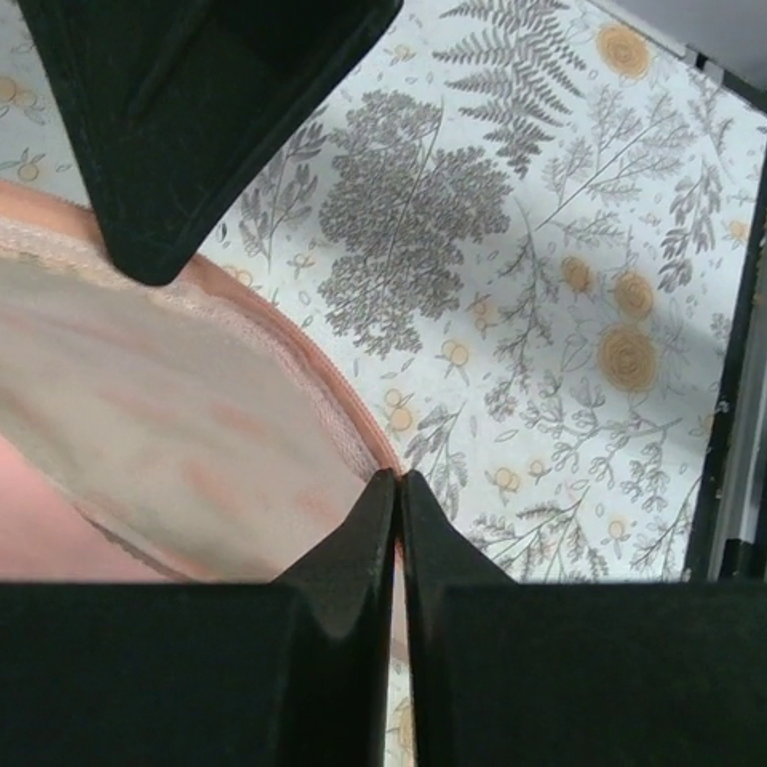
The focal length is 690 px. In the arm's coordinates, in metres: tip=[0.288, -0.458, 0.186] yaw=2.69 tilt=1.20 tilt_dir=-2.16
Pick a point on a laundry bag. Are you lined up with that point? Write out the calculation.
Laundry bag: at (99, 488)
Spot straight below the gripper: (278, 541)
Error right in the image ≈ -0.073 m
Error up in the image ≈ 0.017 m
Image right, in the arm's axes = (cos(yaw), sin(yaw)) = (cos(2.69), sin(2.69)) = (-0.900, 0.436)
Image up, in the arm's axes = (-sin(yaw), cos(yaw)) = (-0.436, -0.900)
Move = error right × image right + error up × image up = -0.073 × (-0.900, 0.436) + 0.017 × (-0.436, -0.900) = (0.058, -0.047) m
Goal = tip + move = (0.288, -0.458) + (0.058, -0.047) = (0.346, -0.505) m
Distance to move = √(0.058² + (-0.047)²) = 0.075 m
Lined up (within 0.02 m)? 0.075 ≥ 0.02, so no
